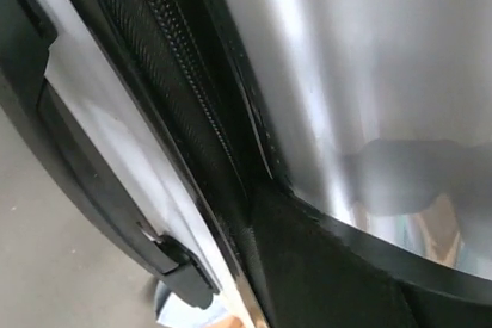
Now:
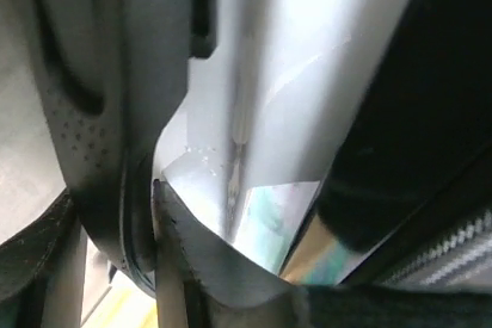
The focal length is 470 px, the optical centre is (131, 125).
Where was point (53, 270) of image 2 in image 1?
on the gripper
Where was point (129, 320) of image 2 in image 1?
out of view
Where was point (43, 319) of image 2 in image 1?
on the gripper
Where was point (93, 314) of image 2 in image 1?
out of view
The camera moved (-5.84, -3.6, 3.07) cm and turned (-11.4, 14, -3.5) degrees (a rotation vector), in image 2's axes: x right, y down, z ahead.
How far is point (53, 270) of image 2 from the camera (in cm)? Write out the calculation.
Same point in image 1: it moves with the camera, so can't triangulate
Estimated depth ~ 8.1 cm
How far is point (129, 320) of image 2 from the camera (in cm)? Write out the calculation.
Same point in image 1: out of view, so can't triangulate
Estimated depth ~ 36.6 cm
